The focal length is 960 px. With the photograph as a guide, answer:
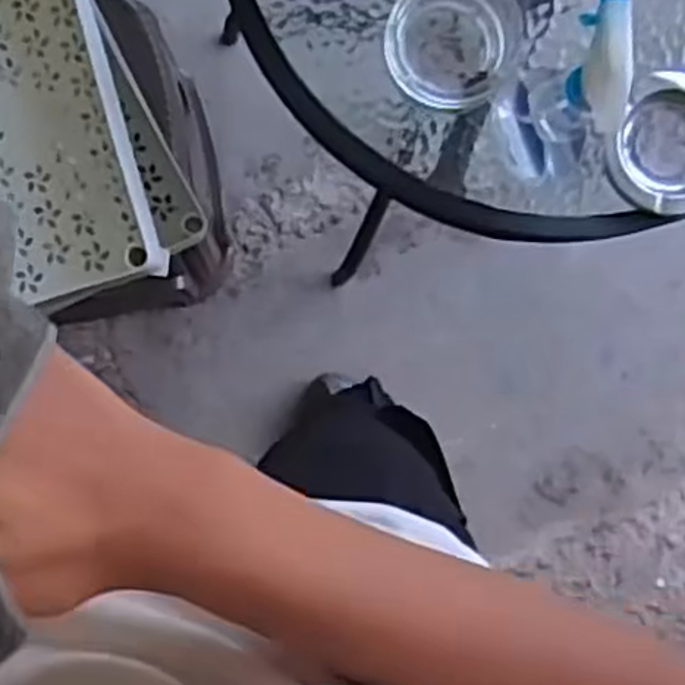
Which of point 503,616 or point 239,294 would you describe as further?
point 239,294

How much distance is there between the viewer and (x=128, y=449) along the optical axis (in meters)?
0.319

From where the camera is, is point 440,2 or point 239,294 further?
point 239,294

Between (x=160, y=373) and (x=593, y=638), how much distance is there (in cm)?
120.6

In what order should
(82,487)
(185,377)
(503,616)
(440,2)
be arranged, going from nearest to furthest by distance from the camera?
(82,487) → (503,616) → (440,2) → (185,377)

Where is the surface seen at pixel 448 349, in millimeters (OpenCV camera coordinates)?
(173, 12, 1596)

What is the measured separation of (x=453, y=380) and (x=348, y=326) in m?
0.196

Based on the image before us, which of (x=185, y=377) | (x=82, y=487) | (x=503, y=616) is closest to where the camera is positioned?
(x=82, y=487)

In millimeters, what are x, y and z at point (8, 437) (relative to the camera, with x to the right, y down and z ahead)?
(-101, 29, 287)

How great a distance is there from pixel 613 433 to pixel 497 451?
188 millimetres

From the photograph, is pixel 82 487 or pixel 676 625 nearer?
pixel 82 487

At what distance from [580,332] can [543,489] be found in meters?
0.261

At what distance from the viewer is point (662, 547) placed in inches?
63.28

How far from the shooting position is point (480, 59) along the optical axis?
2.619 ft

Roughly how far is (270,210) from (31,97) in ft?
2.084

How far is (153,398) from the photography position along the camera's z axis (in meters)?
1.502

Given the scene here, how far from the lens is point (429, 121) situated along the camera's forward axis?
0.814m

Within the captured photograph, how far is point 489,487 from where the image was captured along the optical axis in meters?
1.599

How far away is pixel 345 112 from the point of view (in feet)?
2.712

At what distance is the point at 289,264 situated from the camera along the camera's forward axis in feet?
5.081

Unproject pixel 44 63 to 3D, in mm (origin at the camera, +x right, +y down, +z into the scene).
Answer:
(-287, -269, 917)

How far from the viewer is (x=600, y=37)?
646 mm

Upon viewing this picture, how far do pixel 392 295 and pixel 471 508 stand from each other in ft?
1.225
